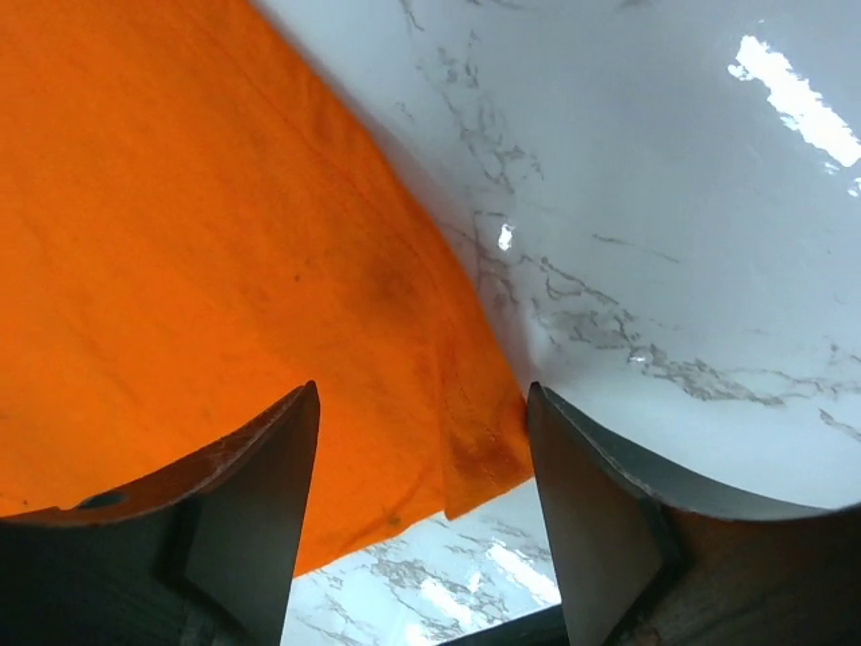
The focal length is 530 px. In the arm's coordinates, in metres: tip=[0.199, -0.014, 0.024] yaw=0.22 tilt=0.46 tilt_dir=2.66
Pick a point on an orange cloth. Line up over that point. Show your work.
Orange cloth: pixel (217, 248)
Going straight down, the gripper lands at: (442, 361)
Error right in the image ~ -0.078 m
Error up in the image ~ 0.028 m
Image right, in the arm's axes = (cos(yaw), sin(yaw)) = (cos(0.22), sin(0.22)) = (0.976, 0.218)
Image up, in the arm's axes = (-sin(yaw), cos(yaw)) = (-0.218, 0.976)
Move = error right * image right + error up * image up = -0.078 * (0.976, 0.218) + 0.028 * (-0.218, 0.976) = (-0.082, 0.010) m
Target = tip + move = (0.199, -0.014) + (-0.082, 0.010) = (0.117, -0.004) m
Distance to move = sqrt((-0.082)**2 + 0.010**2) = 0.083 m
Lined up before the move (within 0.02 m)? 0.083 >= 0.02, so no
